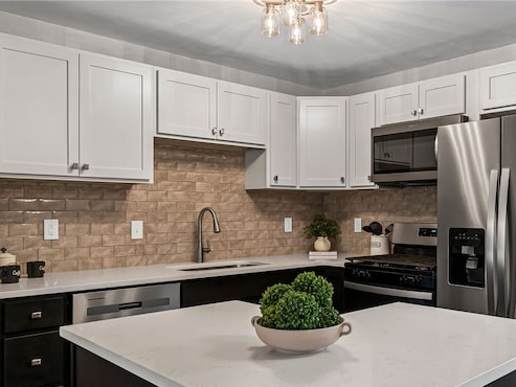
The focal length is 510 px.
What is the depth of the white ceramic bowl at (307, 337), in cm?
123.8
